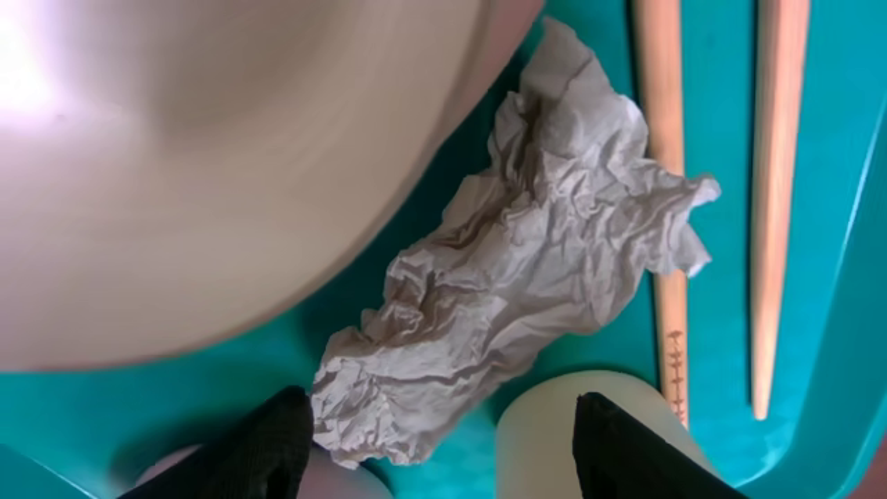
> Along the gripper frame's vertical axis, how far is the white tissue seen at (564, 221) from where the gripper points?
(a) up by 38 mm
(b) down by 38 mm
(a) up by 38 mm
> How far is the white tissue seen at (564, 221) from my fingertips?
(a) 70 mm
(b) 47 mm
(b) 47 mm
